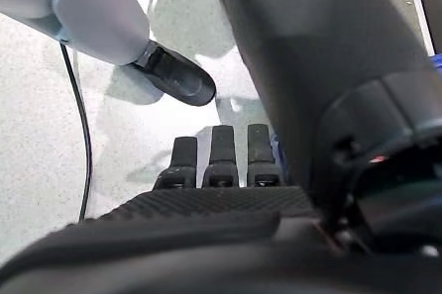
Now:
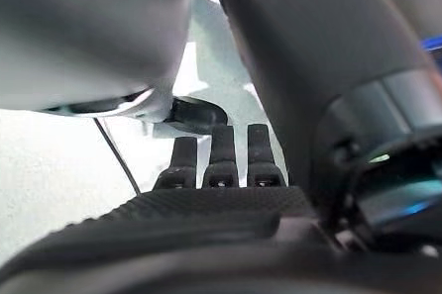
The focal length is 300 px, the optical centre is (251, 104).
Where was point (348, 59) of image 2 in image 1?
on the gripper
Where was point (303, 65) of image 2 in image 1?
on the gripper
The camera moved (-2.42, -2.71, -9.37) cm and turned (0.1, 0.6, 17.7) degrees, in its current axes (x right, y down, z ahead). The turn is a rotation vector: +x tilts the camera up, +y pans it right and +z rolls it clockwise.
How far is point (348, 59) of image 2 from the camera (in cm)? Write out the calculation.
Match in image 1: it moves with the camera, so can't triangulate
Depth ≈ 5.6 cm
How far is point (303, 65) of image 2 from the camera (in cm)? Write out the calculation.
Match in image 1: it moves with the camera, so can't triangulate
Depth ≈ 6.0 cm
